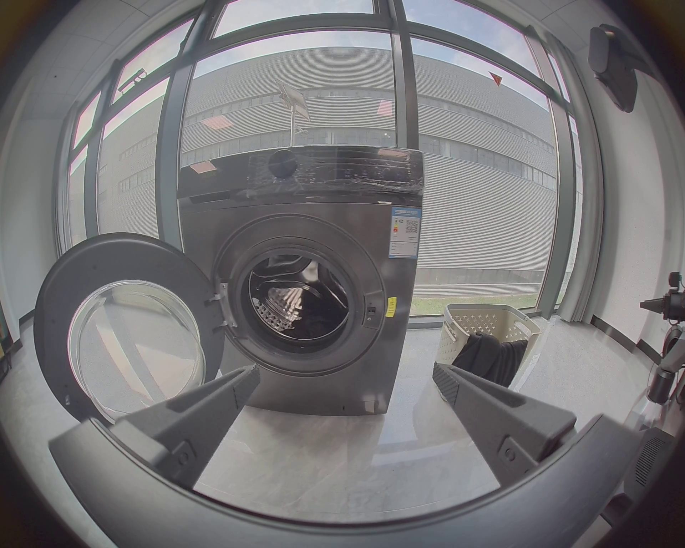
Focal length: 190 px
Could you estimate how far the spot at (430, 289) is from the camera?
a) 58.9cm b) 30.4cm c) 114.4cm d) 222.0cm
c) 114.4cm
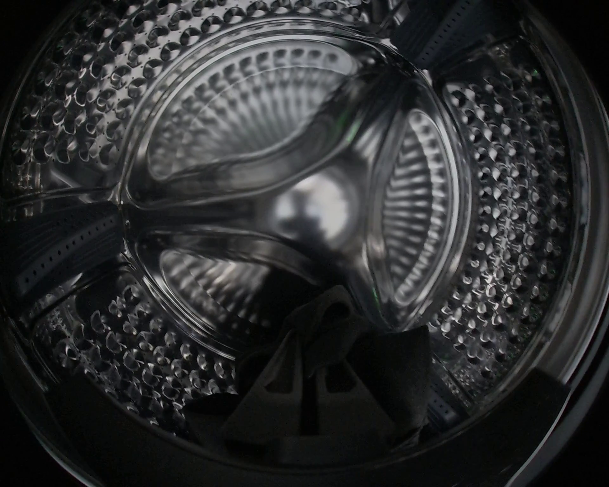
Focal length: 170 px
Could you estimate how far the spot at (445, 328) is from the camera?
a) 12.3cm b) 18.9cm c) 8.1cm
b) 18.9cm
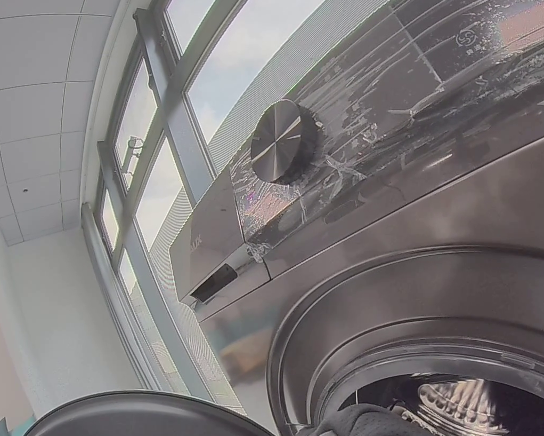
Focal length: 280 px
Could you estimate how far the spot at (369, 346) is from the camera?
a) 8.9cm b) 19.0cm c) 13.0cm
b) 19.0cm
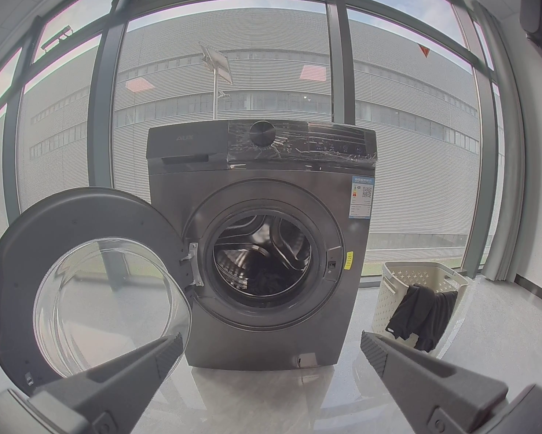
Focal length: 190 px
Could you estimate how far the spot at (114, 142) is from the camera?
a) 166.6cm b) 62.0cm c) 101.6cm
c) 101.6cm
